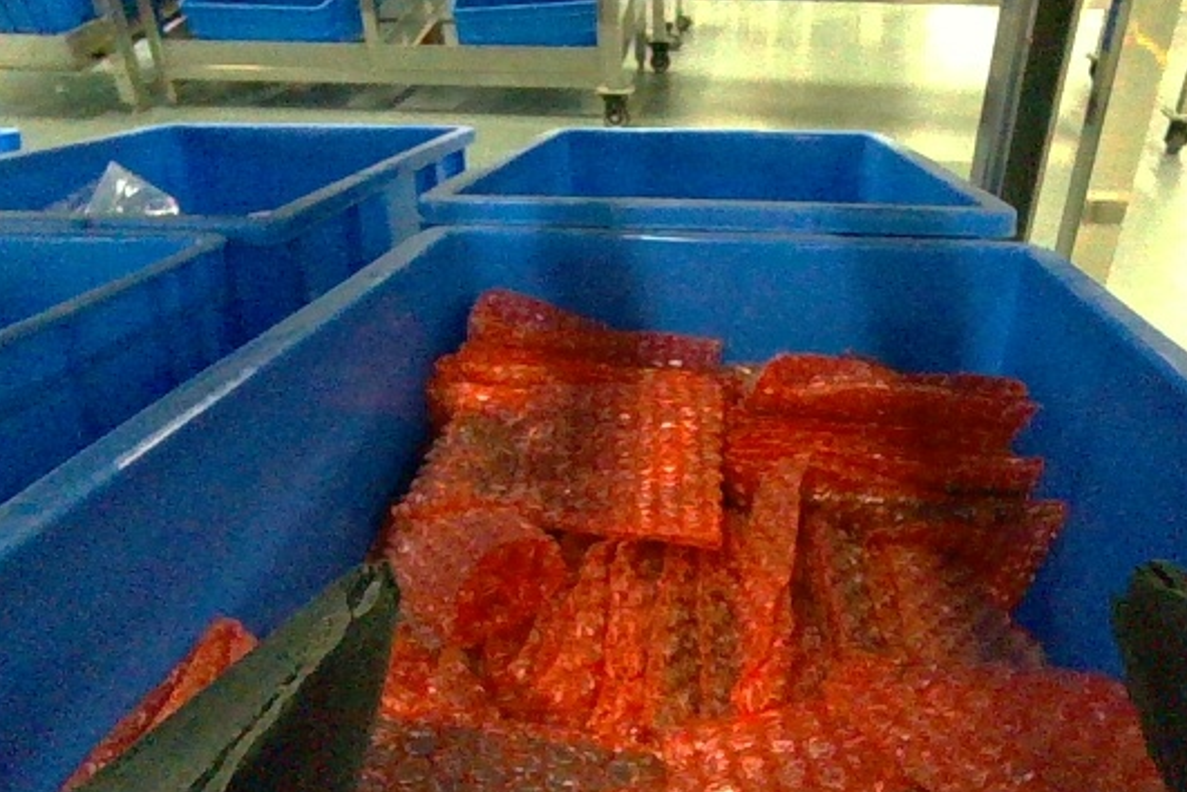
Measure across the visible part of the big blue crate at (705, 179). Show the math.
Real span ≈ 35.0 cm
Edge pixels: (473, 174), (971, 186)
Apparent span = √((971 - 473)² + (186 - 174)²) = 498 px
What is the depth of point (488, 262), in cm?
51.9
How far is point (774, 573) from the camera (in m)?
0.327
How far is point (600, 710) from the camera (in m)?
0.278
